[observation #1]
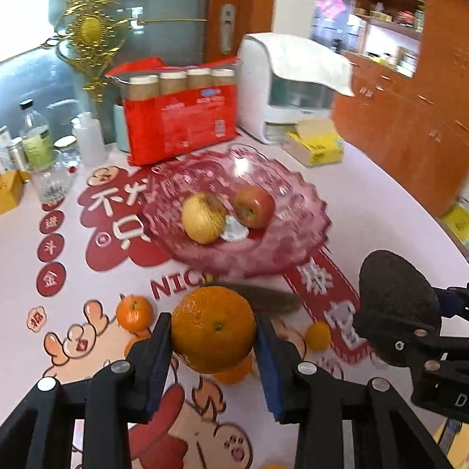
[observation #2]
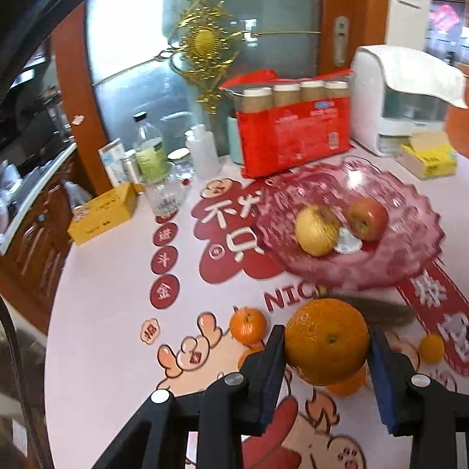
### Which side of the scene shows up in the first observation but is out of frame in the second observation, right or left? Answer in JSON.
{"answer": "right"}

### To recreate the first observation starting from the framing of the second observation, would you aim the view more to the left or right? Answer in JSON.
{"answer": "right"}

